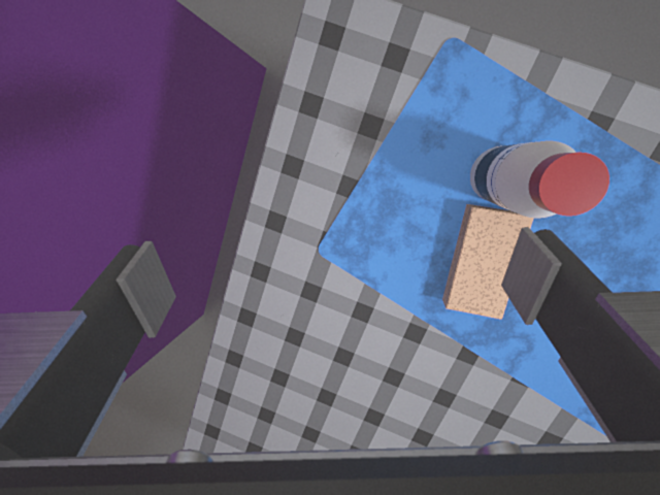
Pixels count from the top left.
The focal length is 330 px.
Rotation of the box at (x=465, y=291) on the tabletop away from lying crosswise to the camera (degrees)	82 degrees
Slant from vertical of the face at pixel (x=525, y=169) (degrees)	21 degrees
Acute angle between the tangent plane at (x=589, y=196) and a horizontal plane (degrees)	0 degrees
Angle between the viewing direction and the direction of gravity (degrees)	18 degrees
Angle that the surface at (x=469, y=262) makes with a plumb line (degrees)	90 degrees
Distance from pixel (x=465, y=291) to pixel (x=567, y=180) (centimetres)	13.2 cm
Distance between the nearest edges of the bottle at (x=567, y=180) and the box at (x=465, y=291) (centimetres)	0.5 cm
